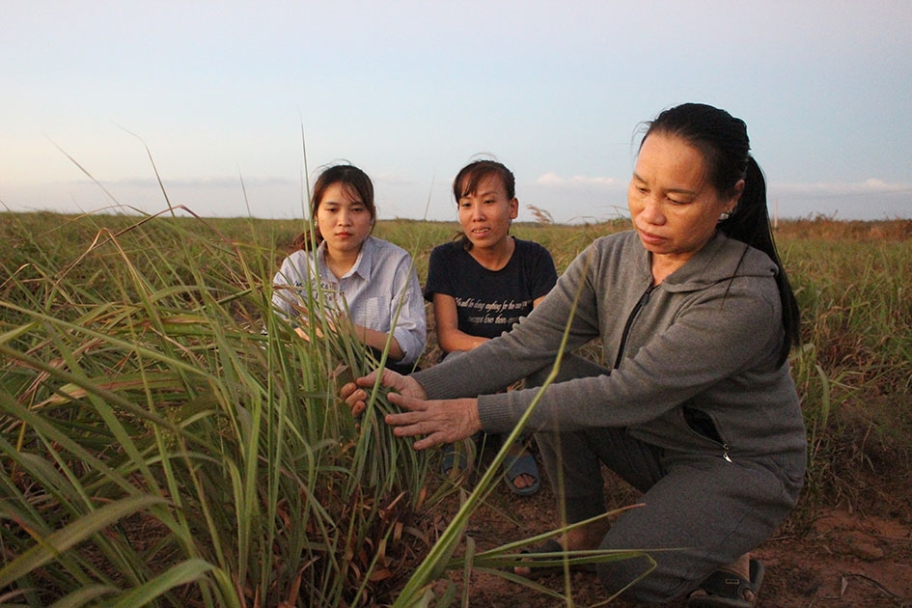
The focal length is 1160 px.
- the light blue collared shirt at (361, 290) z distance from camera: 2.63 metres
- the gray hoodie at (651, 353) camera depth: 1.83 metres
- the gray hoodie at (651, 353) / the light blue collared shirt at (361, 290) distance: 0.96 metres
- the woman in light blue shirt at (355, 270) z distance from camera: 2.60 metres
